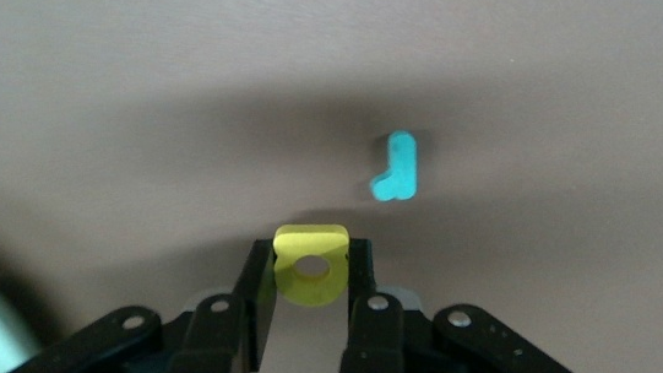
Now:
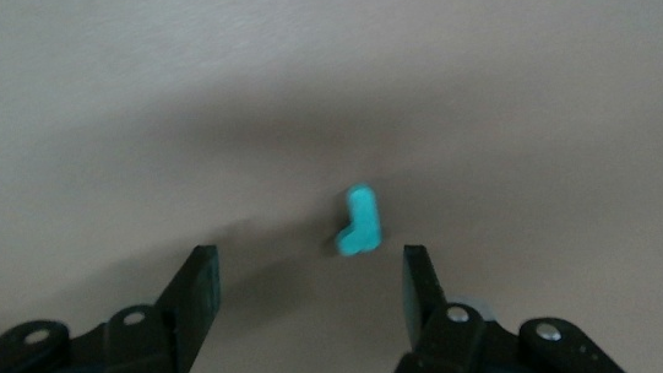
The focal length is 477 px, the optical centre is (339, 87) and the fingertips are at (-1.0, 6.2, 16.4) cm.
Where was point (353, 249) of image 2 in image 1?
[388, 195]
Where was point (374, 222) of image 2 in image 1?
[411, 172]
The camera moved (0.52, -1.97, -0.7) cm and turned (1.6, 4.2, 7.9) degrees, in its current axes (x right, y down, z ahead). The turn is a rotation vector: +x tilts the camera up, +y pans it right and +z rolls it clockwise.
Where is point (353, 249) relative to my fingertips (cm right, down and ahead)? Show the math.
In image 1: (388, 195)
Lens distortion: small
Without the rotation = (388, 195) rotated by (-1.6, -4.2, -7.9) degrees = (368, 203)
Disparity in y = 203 - 249 = -46 px
Pixels from centre = 203 - 87 = 116 px
Depth = (focal length * move down - pixels from centre * move ahead) / disparity = (477 * (-1.97) - 116 * (-0.7)) / (-46) = (-939.69 - (-81.2)) / (-46) = -858.49 / (-46) = 18.7 cm
Right of the camera = (x - centre x) * depth / focal length = (353 - 339) * 18.7 / 477 = 0.5 cm
Down from the camera = (y - centre y) * depth / focal length = (249 - 87) * 18.7 / 477 = 6.4 cm
Offset = (right, down, depth) - fingertips = (0.5, 6.4, 18.7) - (-1.0, 6.2, 16.4) = (1.5, 0.2, 2.3) cm
Would closing now pinch that exact spot? no
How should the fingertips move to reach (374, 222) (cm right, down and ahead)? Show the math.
In image 1: (411, 172)
Lens distortion: small
Without the rotation = (411, 172) rotated by (-1.6, -4.2, -7.9) degrees = (388, 177)
Disparity in y = 177 - 222 = -45 px
Pixels from centre = 177 - 87 = 90 px
Depth = (focal length * move down - pixels from centre * move ahead) / disparity = (477 * (-1.97) - 90 * (-0.7)) / (-45) = (-939.69 - (-63)) / (-45) = -876.69 / (-45) = 19.5 cm
Right of the camera = (x - centre x) * depth / focal length = (374 - 339) * 19.5 / 477 = 1.4 cm
Down from the camera = (y - centre y) * depth / focal length = (222 - 87) * 19.5 / 477 = 5.5 cm
Offset = (right, down, depth) - fingertips = (1.4, 5.5, 19.5) - (-1.0, 6.2, 16.4) = (2.4, -0.7, 3.1) cm
Would closing now pinch that exact spot? no
